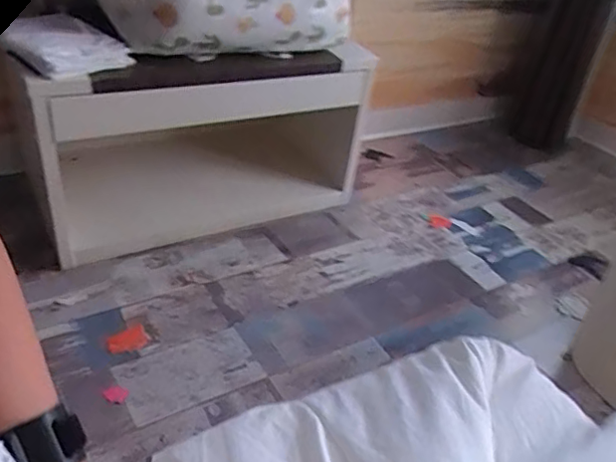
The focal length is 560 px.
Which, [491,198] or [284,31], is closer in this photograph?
[284,31]

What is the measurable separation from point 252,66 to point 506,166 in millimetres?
1152

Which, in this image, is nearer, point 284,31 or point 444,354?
point 444,354

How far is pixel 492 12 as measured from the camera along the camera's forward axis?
6.571ft

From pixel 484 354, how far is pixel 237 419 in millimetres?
267

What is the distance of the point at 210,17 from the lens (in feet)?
4.194

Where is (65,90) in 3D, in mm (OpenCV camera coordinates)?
(-499, -290, 1171)

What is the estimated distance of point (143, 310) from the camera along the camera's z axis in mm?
1334

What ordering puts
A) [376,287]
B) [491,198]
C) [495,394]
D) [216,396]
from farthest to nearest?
[491,198], [376,287], [216,396], [495,394]

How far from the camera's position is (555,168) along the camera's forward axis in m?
2.159

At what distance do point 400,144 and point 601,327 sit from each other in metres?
1.033

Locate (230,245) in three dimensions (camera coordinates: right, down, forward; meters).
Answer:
(-0.217, 0.040, 1.579)

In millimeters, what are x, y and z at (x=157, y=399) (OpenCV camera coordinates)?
(-301, 338, 1134)

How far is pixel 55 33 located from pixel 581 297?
147.2 centimetres

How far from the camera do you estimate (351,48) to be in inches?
60.13

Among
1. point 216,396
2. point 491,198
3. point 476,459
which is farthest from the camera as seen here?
point 491,198

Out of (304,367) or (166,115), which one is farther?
(166,115)

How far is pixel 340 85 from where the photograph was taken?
4.941ft

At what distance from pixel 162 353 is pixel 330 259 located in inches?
21.12

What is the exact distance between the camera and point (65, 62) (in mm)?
1151

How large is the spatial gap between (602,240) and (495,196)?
36.4cm

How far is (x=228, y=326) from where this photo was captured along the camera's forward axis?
4.352 feet

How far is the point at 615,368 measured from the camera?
126.7 cm
